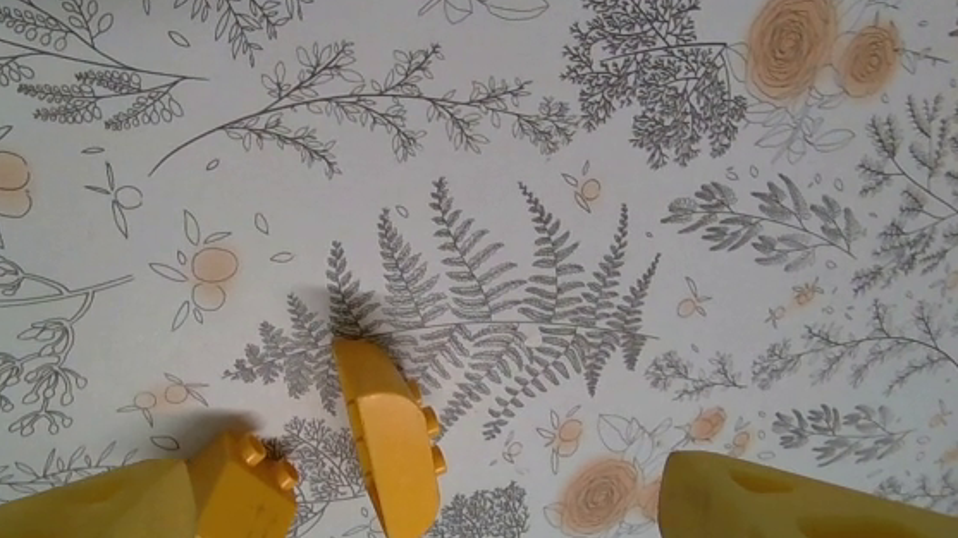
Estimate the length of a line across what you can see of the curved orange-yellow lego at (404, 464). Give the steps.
Actual size ≈ 6.4 cm
Endpoints: (369, 341), (424, 532)
Apparent size = √((424 − 369)² + (532 − 341)²) = 199 px
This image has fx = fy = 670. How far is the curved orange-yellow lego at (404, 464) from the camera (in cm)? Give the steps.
Distance = focal length × actual size / apparent size = 670 × 6.4 / 199 = 21.5 cm
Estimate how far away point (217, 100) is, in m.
0.179
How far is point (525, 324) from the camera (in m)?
0.240
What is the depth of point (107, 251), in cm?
18.3
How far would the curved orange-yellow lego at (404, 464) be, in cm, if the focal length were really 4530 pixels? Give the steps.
Distance = focal length × actual size / apparent size = 4530 × 6.4 / 199 = 145.7 cm
